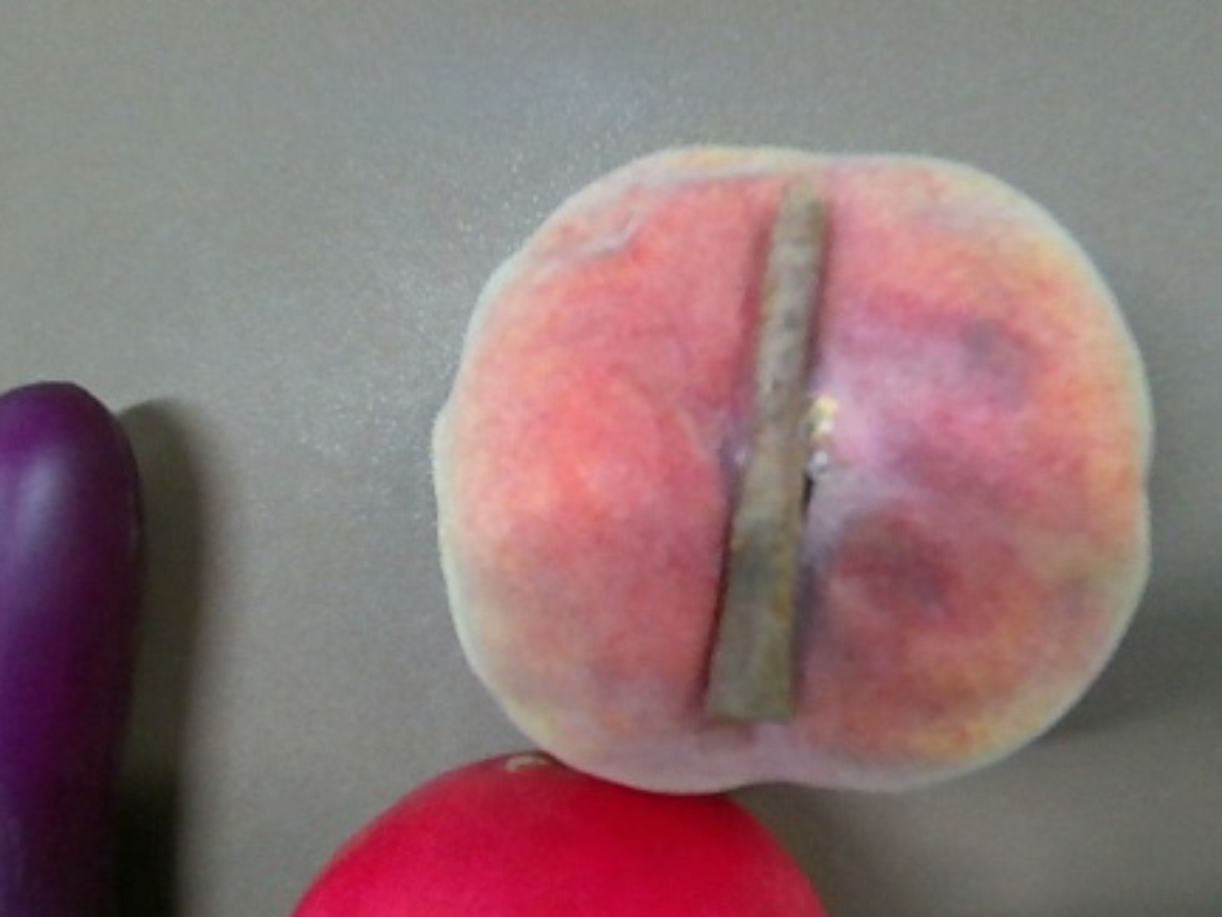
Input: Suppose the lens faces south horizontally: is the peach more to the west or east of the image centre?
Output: west
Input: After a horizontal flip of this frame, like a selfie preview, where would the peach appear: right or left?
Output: left
